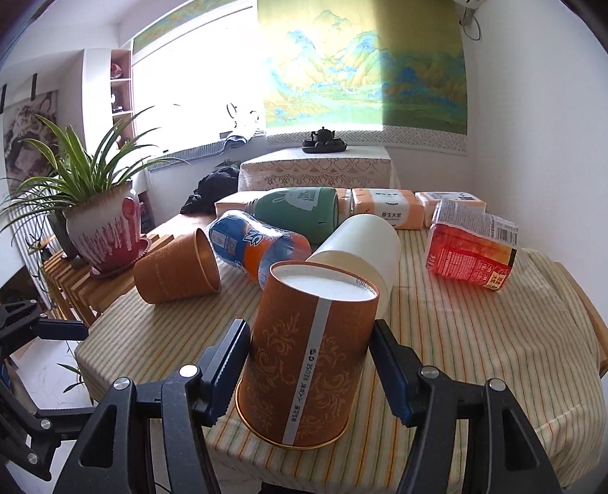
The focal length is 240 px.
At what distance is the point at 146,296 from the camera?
0.217 meters

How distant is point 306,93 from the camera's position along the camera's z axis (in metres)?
1.486

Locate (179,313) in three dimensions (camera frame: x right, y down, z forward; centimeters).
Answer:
(-13.3, 6.9, 22.7)

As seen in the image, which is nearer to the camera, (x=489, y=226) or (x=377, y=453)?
(x=377, y=453)

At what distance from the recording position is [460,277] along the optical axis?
222 mm

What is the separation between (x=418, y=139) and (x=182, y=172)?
79.73 inches

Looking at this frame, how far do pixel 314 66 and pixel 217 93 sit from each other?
0.900m

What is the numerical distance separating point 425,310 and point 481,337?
0.208 feet

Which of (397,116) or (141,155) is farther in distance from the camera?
(141,155)

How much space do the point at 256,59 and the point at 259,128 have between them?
1.927 feet

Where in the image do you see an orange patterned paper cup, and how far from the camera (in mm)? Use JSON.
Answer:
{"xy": [307, 366], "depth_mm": 89}

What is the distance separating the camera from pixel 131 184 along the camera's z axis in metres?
0.353

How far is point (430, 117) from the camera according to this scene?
52.50 inches

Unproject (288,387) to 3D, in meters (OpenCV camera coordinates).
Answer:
(-0.007, 0.058, 0.089)

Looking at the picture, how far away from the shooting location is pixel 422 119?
1357 millimetres

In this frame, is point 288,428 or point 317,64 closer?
point 288,428

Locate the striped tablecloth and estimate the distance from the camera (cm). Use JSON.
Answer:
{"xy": [494, 342], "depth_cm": 15.5}

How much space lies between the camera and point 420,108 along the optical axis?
1.322 m

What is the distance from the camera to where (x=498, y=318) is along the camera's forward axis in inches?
6.98

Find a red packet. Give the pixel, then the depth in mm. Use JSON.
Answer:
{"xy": [473, 255], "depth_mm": 198}
